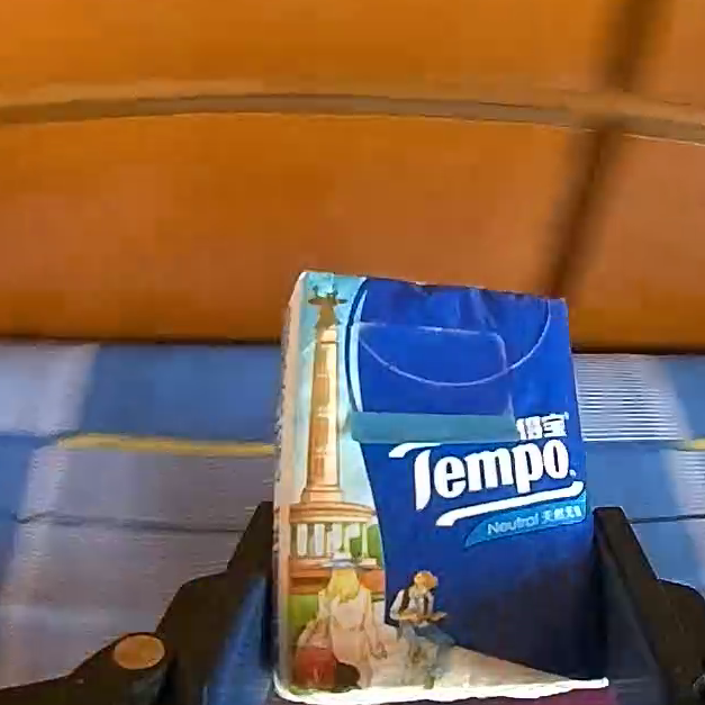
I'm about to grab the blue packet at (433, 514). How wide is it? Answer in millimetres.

Approximately 49 mm

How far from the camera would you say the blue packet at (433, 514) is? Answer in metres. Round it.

Approximately 0.10 m

